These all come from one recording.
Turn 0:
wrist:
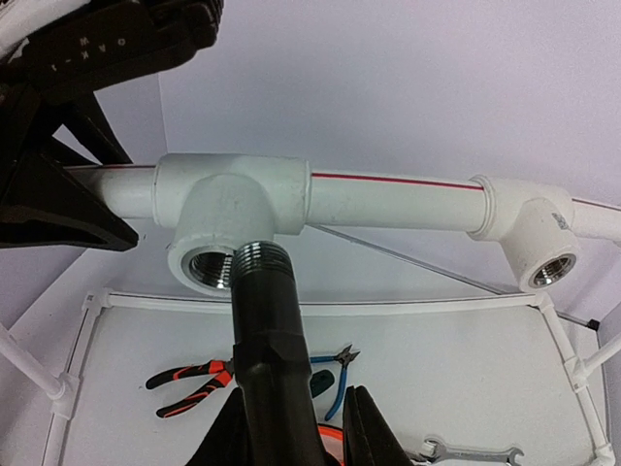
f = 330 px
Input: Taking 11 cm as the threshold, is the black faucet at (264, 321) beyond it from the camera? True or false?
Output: False
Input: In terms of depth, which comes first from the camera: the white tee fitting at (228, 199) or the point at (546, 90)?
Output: white tee fitting at (228, 199)
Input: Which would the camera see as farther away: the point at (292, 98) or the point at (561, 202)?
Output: point at (292, 98)
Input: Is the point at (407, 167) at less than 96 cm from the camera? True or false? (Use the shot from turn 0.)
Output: True
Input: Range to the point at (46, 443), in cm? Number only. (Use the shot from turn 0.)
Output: 31.3
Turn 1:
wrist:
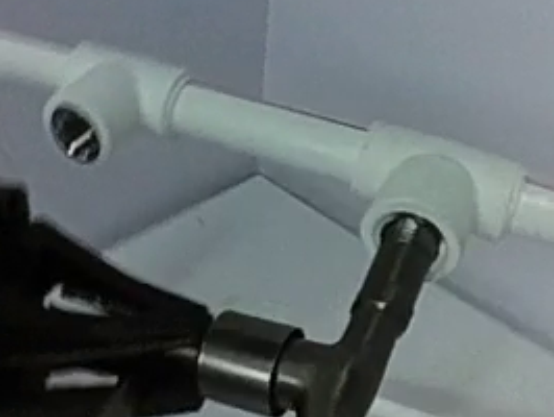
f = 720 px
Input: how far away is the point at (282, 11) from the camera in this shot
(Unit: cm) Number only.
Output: 82.7
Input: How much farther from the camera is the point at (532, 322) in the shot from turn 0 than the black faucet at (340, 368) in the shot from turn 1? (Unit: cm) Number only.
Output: 35.6
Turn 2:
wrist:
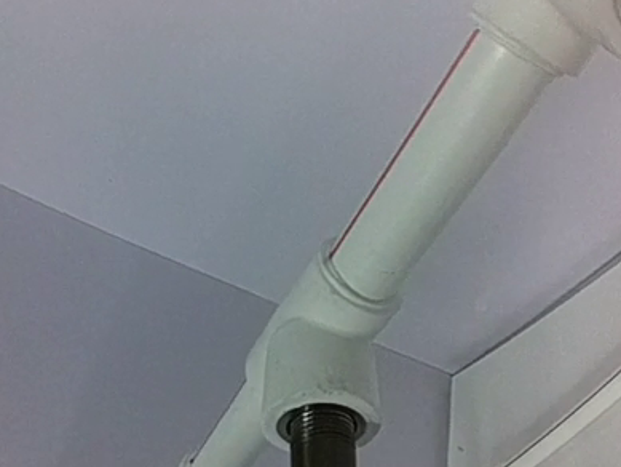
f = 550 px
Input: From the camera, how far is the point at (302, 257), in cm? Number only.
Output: 68.1
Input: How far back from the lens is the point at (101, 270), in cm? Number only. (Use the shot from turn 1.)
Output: 23.0
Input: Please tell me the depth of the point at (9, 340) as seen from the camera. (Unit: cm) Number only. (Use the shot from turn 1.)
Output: 19.9
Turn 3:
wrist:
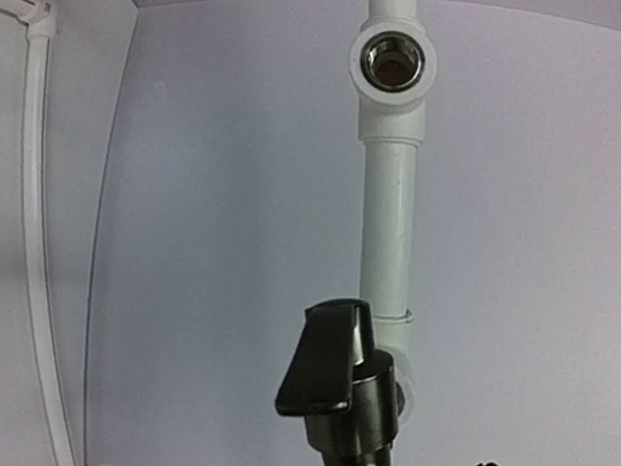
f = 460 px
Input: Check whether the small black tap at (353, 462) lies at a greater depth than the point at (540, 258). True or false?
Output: False
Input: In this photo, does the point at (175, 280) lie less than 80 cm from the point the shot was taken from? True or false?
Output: True
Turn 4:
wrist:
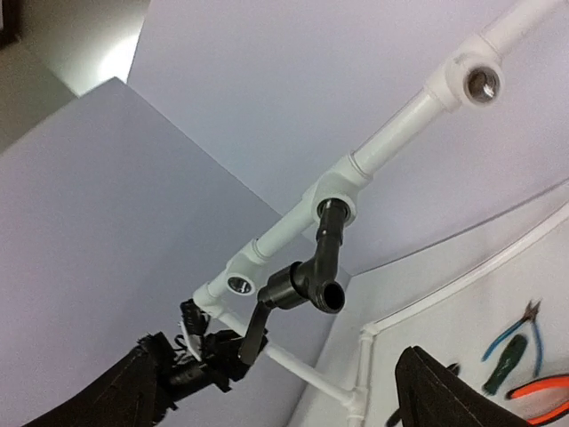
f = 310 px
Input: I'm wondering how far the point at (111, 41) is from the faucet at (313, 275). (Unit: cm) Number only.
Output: 114.5
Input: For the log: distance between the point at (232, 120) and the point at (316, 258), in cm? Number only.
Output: 60.9
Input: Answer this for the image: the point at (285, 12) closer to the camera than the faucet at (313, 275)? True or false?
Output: False
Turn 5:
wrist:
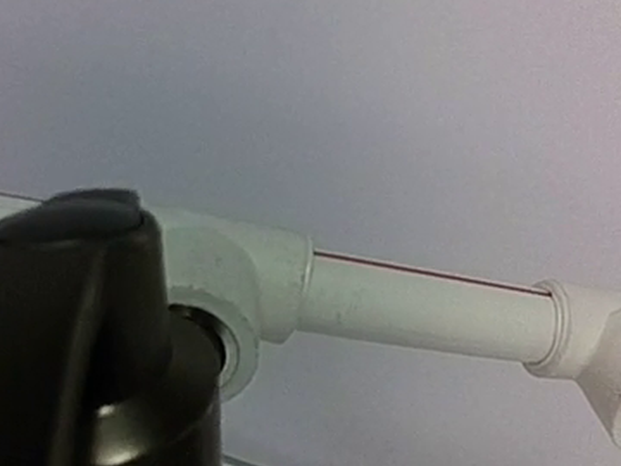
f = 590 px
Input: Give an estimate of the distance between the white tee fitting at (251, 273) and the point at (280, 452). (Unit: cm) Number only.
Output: 54.2
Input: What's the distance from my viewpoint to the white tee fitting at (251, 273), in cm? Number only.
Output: 14.8
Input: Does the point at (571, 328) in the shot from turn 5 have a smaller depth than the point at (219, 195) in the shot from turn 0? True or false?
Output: False
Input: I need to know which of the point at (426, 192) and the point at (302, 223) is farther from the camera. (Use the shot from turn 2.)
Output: point at (302, 223)
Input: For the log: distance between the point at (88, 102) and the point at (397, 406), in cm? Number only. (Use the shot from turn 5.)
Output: 44.0
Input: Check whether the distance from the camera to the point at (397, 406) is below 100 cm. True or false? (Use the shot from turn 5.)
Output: True
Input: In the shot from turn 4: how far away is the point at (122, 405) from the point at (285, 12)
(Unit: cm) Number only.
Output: 61.0
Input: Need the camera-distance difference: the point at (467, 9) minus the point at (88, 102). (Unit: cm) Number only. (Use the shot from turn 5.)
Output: -7.3
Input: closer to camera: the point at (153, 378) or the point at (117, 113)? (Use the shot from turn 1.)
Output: point at (153, 378)
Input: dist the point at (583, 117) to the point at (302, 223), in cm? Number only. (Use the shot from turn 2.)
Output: 33.0
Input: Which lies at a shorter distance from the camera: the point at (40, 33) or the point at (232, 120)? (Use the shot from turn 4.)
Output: point at (232, 120)
